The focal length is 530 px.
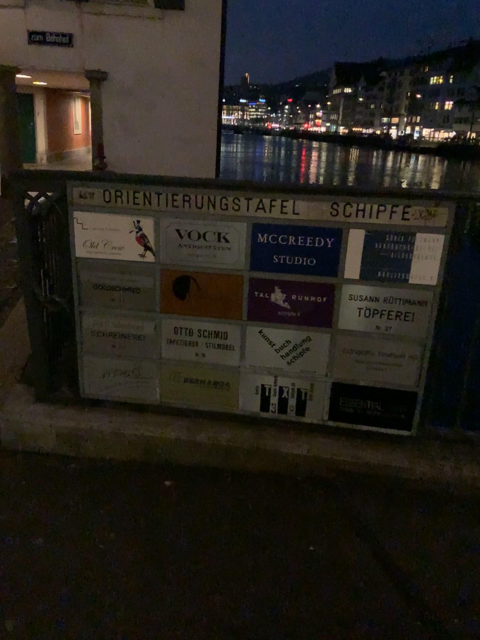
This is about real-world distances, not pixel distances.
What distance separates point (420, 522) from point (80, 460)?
4.50 feet

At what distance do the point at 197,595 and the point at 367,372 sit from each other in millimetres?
998

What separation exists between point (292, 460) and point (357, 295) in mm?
719

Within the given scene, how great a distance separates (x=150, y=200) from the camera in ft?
6.53

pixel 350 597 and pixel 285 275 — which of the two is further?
pixel 285 275

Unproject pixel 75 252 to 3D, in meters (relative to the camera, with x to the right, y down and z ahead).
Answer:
(-0.64, -0.24, 2.06)

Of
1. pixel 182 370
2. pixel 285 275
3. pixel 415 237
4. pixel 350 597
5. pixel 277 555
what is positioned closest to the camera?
pixel 350 597

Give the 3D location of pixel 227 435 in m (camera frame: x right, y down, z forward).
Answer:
(-0.05, 0.51, 2.19)

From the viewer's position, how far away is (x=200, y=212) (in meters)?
1.97

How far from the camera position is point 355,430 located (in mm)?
2170

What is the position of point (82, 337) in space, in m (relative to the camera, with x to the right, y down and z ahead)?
(-0.66, 0.10, 2.23)

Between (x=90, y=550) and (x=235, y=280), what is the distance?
107 centimetres

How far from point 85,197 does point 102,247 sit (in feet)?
0.65

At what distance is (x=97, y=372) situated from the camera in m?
2.27

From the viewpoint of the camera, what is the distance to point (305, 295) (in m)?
2.00

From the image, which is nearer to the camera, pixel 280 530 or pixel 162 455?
pixel 280 530

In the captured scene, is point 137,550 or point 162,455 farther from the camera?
point 162,455

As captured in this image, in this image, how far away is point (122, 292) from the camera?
2.13 meters

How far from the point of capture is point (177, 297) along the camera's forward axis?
6.86 ft

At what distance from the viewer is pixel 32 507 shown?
197cm

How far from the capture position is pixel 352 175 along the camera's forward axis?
187 cm

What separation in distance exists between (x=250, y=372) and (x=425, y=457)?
774mm

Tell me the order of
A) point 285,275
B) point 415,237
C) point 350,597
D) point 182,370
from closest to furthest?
point 350,597
point 415,237
point 285,275
point 182,370
